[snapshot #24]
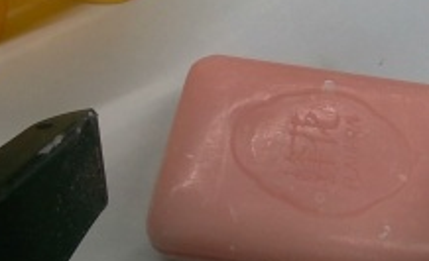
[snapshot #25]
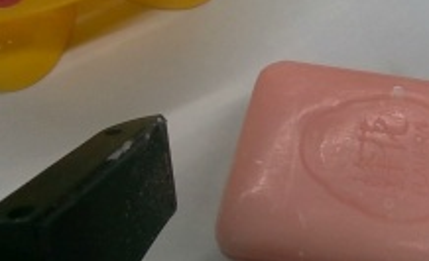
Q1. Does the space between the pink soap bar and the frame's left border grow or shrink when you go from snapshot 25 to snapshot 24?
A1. shrink

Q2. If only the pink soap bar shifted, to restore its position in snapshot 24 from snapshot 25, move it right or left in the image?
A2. left

